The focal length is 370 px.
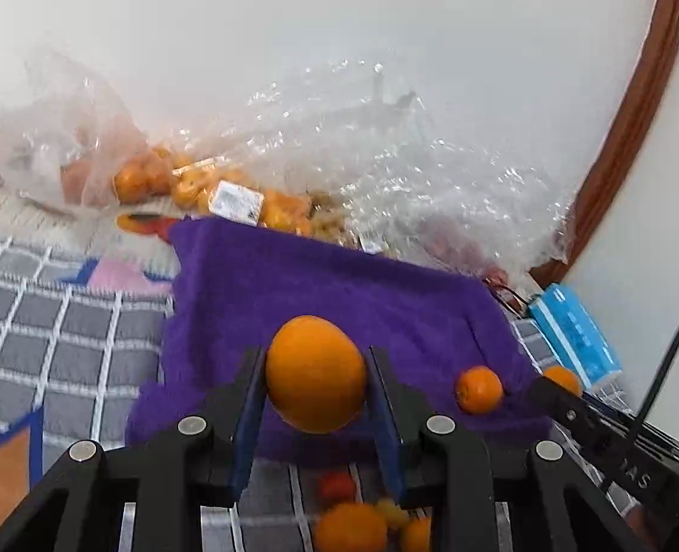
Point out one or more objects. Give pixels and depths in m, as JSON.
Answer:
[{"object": "purple towel", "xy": [320, 289], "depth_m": 0.357}]

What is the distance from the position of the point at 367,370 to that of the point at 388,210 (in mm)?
323

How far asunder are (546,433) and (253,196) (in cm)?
38.1

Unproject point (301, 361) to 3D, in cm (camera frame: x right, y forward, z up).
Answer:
(-1.1, 10.7, -2.5)

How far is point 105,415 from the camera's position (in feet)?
0.579

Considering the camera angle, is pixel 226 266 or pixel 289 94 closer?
pixel 226 266

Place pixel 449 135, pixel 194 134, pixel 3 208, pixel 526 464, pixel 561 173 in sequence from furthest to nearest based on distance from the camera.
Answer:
pixel 561 173, pixel 449 135, pixel 194 134, pixel 3 208, pixel 526 464

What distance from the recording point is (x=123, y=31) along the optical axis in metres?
0.304

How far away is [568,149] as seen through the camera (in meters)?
0.564

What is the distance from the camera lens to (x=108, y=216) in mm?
310

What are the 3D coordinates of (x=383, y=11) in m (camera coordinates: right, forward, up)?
(0.061, 0.367, 0.325)

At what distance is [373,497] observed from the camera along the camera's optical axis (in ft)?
0.699

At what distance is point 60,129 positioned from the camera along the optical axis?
0.669 feet

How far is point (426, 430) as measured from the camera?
0.077 metres

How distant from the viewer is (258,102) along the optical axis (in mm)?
349

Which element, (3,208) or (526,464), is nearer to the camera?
(526,464)

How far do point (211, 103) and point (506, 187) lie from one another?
34.7 centimetres

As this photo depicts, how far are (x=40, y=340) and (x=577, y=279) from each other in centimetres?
84.8
